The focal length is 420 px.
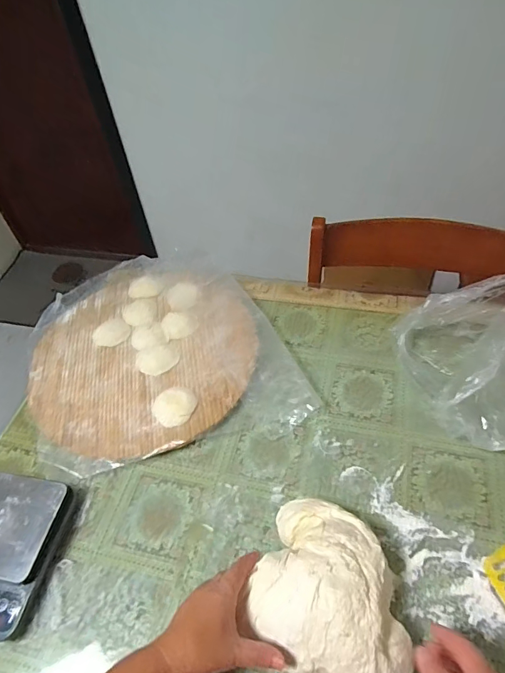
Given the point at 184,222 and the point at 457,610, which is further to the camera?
the point at 184,222

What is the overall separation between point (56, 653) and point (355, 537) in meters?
0.374

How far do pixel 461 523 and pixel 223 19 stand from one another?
1342 mm

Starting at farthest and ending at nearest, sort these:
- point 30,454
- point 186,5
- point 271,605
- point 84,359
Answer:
point 186,5, point 84,359, point 30,454, point 271,605

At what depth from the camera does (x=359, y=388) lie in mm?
686

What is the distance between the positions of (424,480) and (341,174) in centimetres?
118.8

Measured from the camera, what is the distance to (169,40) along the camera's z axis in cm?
118.1

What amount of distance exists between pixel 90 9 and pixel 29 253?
138.6cm

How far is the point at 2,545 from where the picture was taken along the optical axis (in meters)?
0.530

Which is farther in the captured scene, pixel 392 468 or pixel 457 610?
pixel 392 468

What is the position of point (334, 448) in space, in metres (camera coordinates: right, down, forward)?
(0.121, 0.166, 0.619)

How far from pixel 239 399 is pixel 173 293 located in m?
0.282

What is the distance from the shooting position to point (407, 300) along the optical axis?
802mm

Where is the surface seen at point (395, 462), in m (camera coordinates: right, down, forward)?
(0.204, 0.181, 0.598)

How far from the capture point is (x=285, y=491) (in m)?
0.583

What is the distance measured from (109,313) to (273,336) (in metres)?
0.326

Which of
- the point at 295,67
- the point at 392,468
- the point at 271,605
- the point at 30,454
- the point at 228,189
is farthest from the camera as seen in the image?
the point at 228,189

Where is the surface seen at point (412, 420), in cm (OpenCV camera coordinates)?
(24.8, 13.1, 64.7)

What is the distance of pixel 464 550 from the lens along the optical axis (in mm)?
514

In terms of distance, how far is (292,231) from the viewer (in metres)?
1.603

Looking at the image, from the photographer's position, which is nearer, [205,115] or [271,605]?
[271,605]

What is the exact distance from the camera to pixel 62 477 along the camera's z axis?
62.4cm

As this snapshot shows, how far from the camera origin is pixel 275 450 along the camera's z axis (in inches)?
24.60
